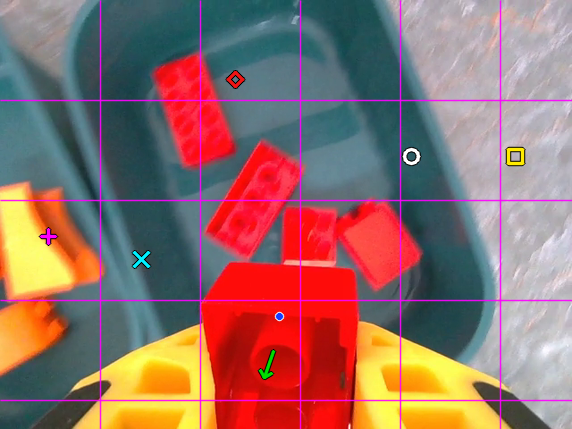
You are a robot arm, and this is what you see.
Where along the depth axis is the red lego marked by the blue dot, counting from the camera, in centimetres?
7.3 cm.
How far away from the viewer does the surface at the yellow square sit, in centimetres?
23.4 cm.
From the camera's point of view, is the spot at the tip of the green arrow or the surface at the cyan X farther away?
The surface at the cyan X.
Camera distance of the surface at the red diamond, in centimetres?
23.5 cm.
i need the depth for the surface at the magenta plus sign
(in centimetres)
20.2 cm.
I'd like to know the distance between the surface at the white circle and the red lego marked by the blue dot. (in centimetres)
14.8 cm.
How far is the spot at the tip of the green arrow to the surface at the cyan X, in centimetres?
12.3 cm.
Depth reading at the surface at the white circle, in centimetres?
19.2 cm.
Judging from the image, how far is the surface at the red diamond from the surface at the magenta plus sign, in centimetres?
15.1 cm.
